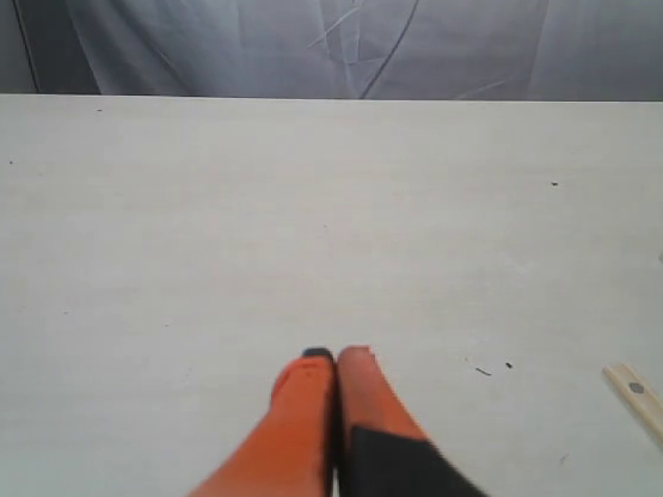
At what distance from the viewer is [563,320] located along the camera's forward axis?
390 millimetres

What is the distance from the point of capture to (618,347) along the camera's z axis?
14.67 inches

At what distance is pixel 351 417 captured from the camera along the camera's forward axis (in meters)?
0.090

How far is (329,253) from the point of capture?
0.435 meters

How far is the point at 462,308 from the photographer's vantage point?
1.295 feet

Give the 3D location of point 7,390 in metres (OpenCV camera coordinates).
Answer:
(-0.176, 0.077, 0.325)

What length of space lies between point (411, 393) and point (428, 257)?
0.426 feet

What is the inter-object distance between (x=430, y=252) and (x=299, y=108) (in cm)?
27.8

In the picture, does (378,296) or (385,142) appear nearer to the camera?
(378,296)

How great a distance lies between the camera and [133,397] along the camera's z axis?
32.4 centimetres

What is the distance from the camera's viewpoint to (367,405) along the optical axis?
92mm

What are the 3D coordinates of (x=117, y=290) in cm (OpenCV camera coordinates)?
(-14.2, 2.8, 39.2)

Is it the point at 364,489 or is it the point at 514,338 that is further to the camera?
the point at 514,338

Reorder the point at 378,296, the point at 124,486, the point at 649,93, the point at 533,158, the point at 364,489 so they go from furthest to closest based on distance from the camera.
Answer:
the point at 649,93, the point at 533,158, the point at 378,296, the point at 124,486, the point at 364,489

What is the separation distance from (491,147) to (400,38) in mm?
253

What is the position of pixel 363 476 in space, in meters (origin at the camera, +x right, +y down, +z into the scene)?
(0.004, 0.028, 0.074)

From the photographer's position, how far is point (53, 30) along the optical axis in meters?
0.846

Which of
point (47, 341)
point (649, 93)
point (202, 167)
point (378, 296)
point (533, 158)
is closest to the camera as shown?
point (47, 341)

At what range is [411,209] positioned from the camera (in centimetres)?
49.0

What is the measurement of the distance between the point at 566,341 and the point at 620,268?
102 mm

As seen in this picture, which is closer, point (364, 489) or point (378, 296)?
point (364, 489)

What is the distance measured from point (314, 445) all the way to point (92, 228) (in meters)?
0.407

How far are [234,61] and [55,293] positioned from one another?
0.498 metres
